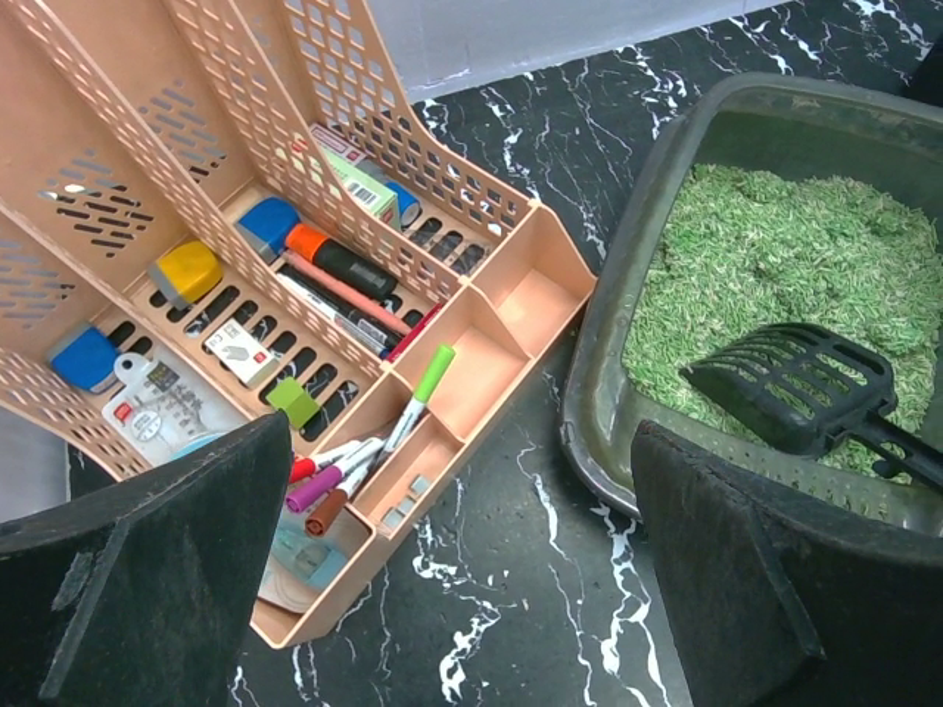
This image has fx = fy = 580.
Question: Could you say whether the little green litter @ (761, 249) or the handle @ (921, 460) is closer to the end effector tips?
Answer: The handle.

Question: Compared with the jaws, is the black slotted scoop @ (800, 383) on the left or the right?
Answer: Right.

Question: Is the black slotted scoop @ (800, 383) still farther away than 3 in along the line the tool tip is pointing? Write 1 for yes and 0 for no.
Answer: 1

